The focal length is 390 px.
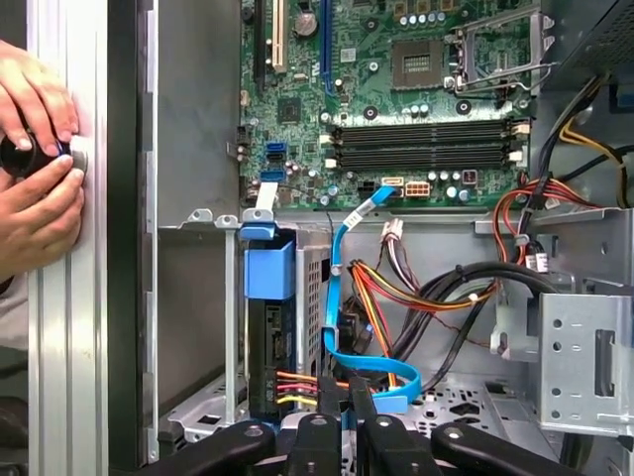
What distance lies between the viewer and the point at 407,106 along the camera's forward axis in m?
0.328

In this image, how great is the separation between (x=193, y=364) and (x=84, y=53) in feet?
1.199

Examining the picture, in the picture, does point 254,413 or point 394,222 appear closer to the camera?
point 254,413

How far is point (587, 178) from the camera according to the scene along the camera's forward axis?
30.5cm

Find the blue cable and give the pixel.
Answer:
(335, 293)

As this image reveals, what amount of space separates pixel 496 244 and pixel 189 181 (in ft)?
0.788

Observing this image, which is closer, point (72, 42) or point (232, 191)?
point (232, 191)

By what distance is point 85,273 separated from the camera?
43.1cm

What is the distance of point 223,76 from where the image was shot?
0.339m

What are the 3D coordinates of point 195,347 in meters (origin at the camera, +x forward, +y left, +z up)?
(0.292, 0.091, -0.078)

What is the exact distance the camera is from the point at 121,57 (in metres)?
0.209

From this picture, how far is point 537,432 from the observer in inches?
10.05

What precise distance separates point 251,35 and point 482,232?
272 mm

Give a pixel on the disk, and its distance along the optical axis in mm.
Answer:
(266, 347), 214 mm

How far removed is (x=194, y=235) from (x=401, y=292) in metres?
0.159

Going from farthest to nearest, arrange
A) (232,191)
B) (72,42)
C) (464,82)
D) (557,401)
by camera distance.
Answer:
(72,42) → (232,191) → (464,82) → (557,401)

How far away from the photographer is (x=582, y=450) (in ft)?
0.601

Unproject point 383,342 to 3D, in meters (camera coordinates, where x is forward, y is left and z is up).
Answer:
(0.276, -0.047, -0.070)

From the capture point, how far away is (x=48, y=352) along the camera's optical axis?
0.445 meters
